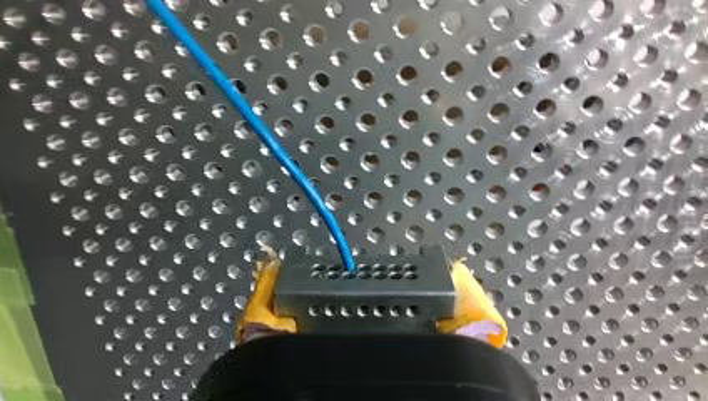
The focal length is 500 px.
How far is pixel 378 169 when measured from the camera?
9.71 inches

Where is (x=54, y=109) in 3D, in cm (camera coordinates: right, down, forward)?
(-15.1, -5.2, 25.2)

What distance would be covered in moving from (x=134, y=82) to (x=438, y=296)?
0.198m

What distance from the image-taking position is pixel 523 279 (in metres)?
0.264

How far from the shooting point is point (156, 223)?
272 millimetres

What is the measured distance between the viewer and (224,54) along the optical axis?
231mm

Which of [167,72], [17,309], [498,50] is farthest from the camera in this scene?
[17,309]

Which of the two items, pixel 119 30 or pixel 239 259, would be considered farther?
pixel 239 259

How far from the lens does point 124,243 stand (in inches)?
11.16

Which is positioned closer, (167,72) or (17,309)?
(167,72)

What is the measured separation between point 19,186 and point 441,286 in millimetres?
258

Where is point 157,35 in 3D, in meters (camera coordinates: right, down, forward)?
(-0.091, -0.082, 0.231)

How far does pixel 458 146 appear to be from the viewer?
0.238 metres

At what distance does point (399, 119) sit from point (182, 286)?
15.6cm

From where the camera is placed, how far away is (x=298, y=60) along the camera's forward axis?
232 millimetres

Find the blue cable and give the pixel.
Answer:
(257, 126)

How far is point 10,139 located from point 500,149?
0.249 m

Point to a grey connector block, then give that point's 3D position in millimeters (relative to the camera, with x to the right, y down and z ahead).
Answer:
[366,289], at (2, 17, 113)

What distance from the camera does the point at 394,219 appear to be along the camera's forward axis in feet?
0.850
